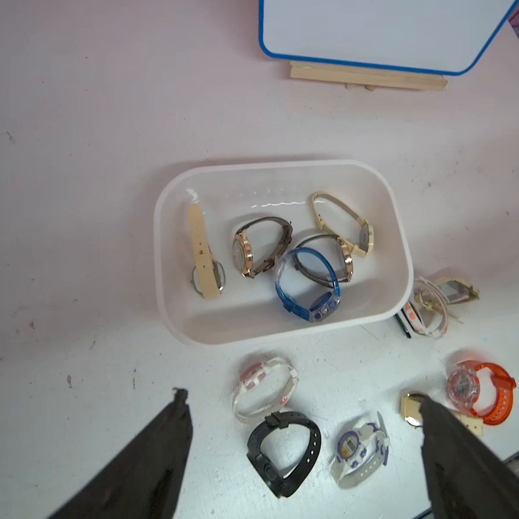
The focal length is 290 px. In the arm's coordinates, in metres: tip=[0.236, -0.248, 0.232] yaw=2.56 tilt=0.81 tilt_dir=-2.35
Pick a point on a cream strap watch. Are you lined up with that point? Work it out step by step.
Cream strap watch: pixel (362, 245)
Where the gripper would land if it went straight down: (261, 379)
Error right in the image ≈ 0.115 m
Error up in the image ≈ 0.137 m
Image right, in the arm's axes = (cos(yaw), sin(yaw)) = (cos(2.56), sin(2.56)) = (-0.836, 0.549)
Image up, in the arm's axes = (-sin(yaw), cos(yaw)) = (-0.549, -0.836)
Move = error right × image right + error up × image up = 0.115 × (-0.836, 0.549) + 0.137 × (-0.549, -0.836) = (-0.171, -0.051) m
New position = tip + move = (0.236, -0.248) + (-0.171, -0.051) = (0.065, -0.299) m
Length of the move = √((-0.171)² + (-0.051)²) = 0.178 m
Lined up (within 0.02 m)? 0.178 ≥ 0.02, so no
